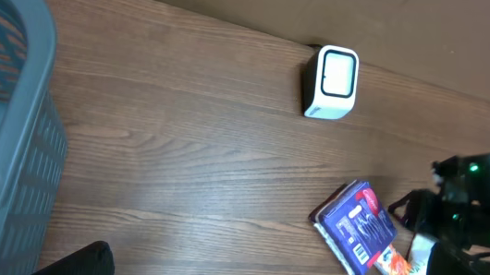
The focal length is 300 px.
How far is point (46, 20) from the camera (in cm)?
22.1
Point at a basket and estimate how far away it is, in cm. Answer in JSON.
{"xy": [16, 128], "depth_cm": 20.1}
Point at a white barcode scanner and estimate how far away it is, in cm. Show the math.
Location: (330, 76)
Edges: (326, 118), (333, 45)
Apparent size = sqrt((333 - 326)**2 + (118 - 45)**2) = 73 px
Real size ~ 13.6 cm
Distance from the camera = focal length * real size / apparent size = 300 * 13.6 / 73 = 55.9 cm
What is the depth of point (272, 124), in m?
0.577
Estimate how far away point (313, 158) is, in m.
0.597
